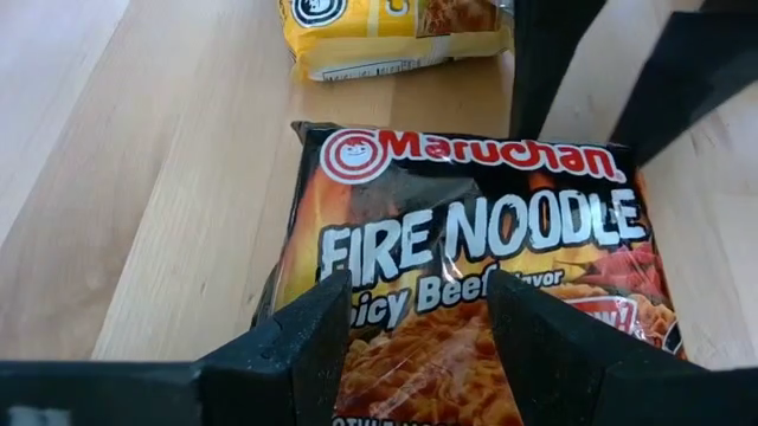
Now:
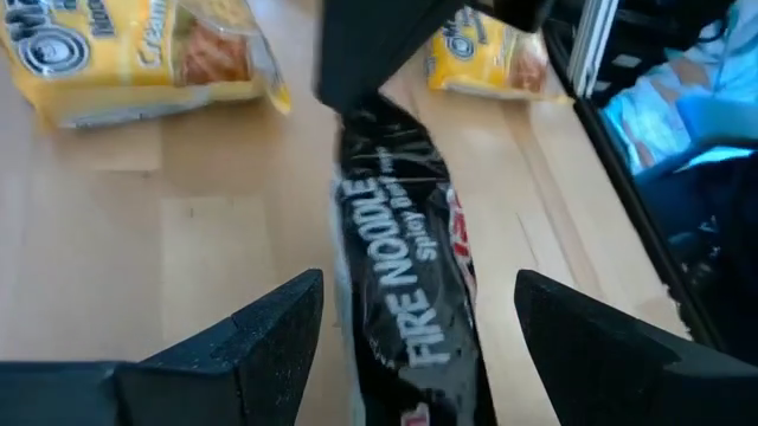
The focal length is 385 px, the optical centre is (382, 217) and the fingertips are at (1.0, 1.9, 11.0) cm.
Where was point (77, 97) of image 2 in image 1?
[330, 47]
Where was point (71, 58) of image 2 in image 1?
[331, 8]
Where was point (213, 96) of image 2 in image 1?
[452, 50]
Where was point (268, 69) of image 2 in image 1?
[512, 16]
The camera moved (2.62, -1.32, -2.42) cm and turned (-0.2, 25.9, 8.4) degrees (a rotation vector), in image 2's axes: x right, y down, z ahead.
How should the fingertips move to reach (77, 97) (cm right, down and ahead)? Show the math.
Same point in image 1: (330, 47)
Lens distortion: small
Corrected for the turn = (330, 47) rotated by (0.2, -25.9, -8.4) degrees = (94, 36)
Shift in y = 36 − 97 = -61 px
Pixels from centre = 36 − 217 = -181 px
Depth = (focal length × move down − pixels from centre × move ahead) ÷ shift = (385 × (-1.32) − (-181) × (-2.42)) ÷ (-61) = (-508.2 − 438.02) ÷ (-61) = -946.22 ÷ (-61) = 15.5 cm
Right of the camera ≈ -12.5 cm
Down from the camera ≈ -4.9 cm
From the fingertips = (right, down, depth) − fingertips = (-12.5, -4.9, 15.5) − (1.0, 1.9, 11.0) = (-13.5, -6.8, 4.5) cm
Would the fingertips close on that exact spot? no
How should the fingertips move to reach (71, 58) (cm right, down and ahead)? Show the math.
Same point in image 1: (331, 8)
Lens distortion: small
Corrected for the turn = (331, 8) rotated by (0.2, -25.9, -8.4) degrees = (87, -12)
Shift in y = -12 − 58 = -70 px
Pixels from centre = -12 − 217 = -229 px
Depth = (focal length × move down − pixels from centre × move ahead) ÷ shift = (385 × (-1.32) − (-229) × (-2.42)) ÷ (-70) = (-508.2 − 554.18) ÷ (-70) = -1062.38 ÷ (-70) = 15.2 cm
Right of the camera ≈ -12.5 cm
Down from the camera ≈ -6.3 cm
From the fingertips = (right, down, depth) − fingertips = (-12.5, -6.3, 15.2) − (1.0, 1.9, 11.0) = (-13.5, -8.2, 4.2) cm
Would the fingertips close on that exact spot? no
